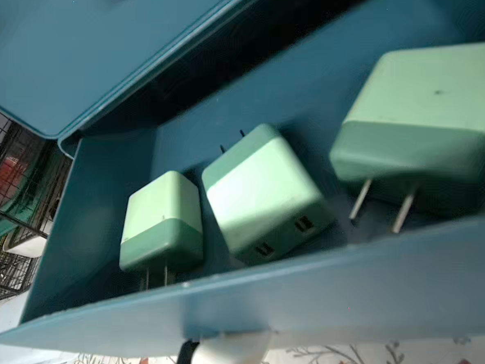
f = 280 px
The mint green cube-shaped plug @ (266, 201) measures 38 mm across.
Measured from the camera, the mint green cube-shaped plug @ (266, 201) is 104 mm away.
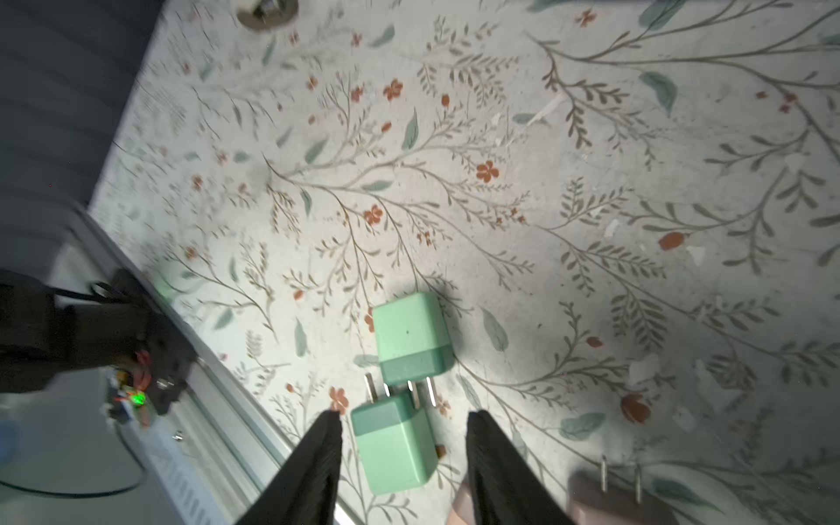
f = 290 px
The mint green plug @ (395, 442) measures 46 mm across.
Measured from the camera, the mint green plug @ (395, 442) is 170 mm away.
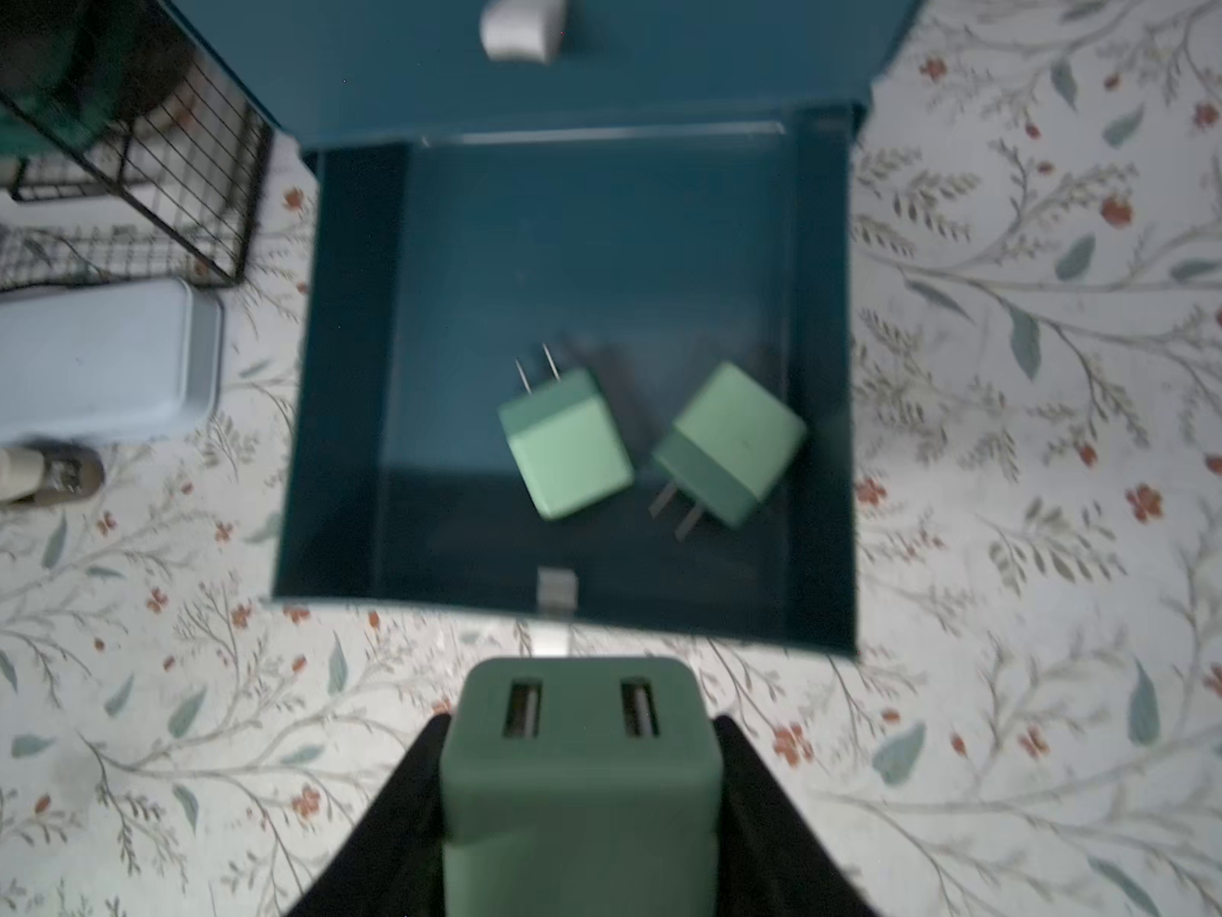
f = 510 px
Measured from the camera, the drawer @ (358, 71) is 147 mm away.
